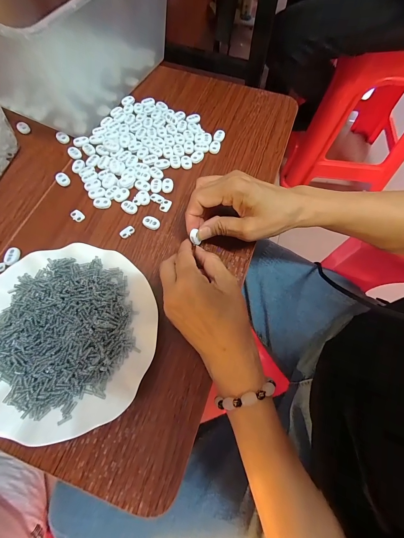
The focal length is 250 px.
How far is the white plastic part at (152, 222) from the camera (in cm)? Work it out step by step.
Opposite edges: (142, 223), (160, 223)
Real size ≈ 2.3 cm
Apparent size = 160 − 142 = 18 px
Depth = focal length × real size / apparent size = 250 × 2.3 / 18 = 31.9 cm
